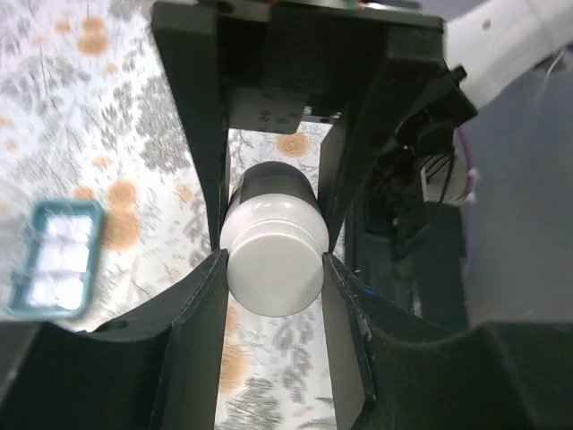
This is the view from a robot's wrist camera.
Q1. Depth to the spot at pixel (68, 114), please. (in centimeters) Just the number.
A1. 41.1

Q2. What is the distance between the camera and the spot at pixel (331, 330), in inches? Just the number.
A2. 4.6

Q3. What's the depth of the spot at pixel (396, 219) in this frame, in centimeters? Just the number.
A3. 39.0

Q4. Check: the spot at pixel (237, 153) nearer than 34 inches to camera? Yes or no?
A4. Yes

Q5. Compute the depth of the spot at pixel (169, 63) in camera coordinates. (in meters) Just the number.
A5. 0.119

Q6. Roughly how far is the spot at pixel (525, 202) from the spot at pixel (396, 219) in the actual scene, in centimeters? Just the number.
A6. 18.4

